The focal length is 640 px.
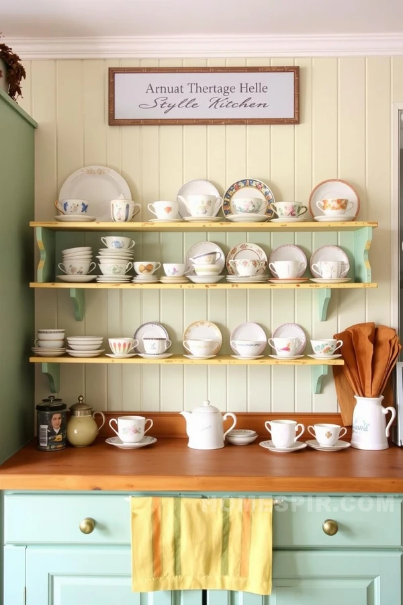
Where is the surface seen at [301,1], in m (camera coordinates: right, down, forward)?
(0.35, -1.06, 2.23)

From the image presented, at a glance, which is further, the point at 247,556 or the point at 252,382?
the point at 252,382

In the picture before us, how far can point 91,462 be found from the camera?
86.7 inches

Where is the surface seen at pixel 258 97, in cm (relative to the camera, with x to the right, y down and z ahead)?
(23, -82, 257)

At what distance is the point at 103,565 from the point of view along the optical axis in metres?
2.04

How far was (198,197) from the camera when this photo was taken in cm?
237

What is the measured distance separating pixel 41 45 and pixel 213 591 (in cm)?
214

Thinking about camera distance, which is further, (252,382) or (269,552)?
(252,382)

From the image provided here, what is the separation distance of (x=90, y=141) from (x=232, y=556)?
65.6 inches

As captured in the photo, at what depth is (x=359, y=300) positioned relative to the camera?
2.58 meters

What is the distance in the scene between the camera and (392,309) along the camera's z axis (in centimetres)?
257

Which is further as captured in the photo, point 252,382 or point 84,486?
point 252,382

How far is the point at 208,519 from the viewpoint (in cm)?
201

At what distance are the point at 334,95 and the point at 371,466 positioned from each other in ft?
4.75

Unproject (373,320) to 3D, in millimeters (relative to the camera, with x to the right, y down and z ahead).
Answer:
(694, 72, 2578)

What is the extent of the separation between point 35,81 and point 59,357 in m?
1.13

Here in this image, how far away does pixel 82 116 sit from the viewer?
2.60 meters

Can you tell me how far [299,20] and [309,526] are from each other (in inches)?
71.4

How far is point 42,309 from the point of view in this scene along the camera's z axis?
2615 millimetres

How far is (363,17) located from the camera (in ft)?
7.82

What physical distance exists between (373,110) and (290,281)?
31.6 inches
